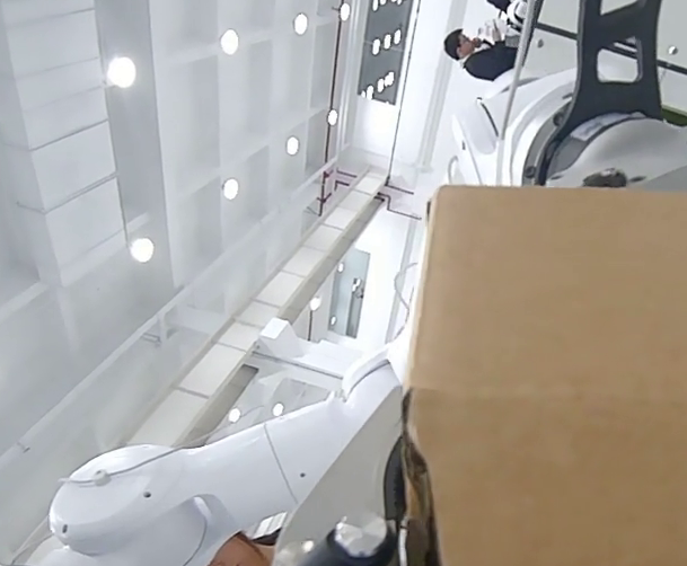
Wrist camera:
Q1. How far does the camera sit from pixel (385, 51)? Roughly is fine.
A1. Roughly 664 cm

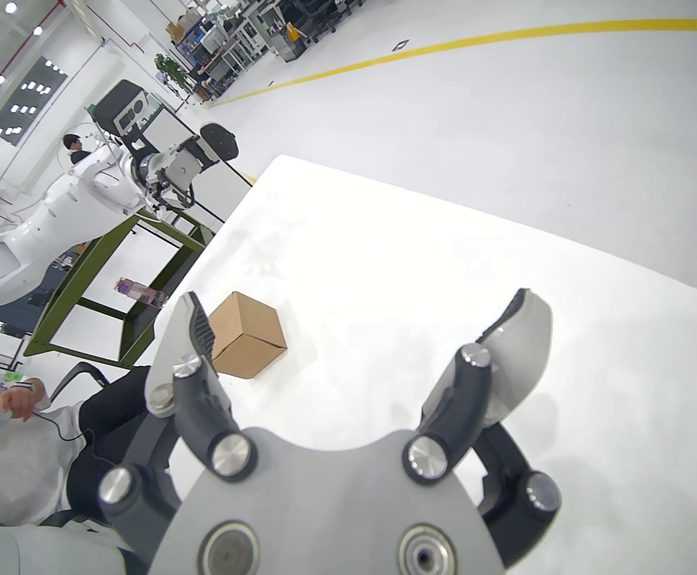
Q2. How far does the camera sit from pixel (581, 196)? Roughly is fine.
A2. Roughly 78 cm

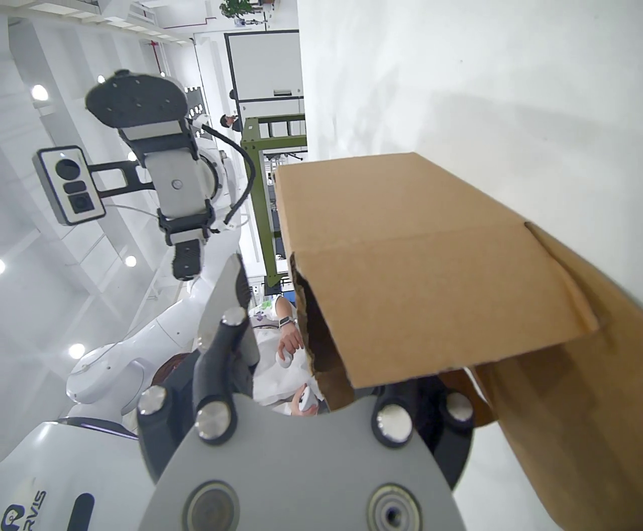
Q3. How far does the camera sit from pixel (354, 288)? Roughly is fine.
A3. Roughly 6 cm

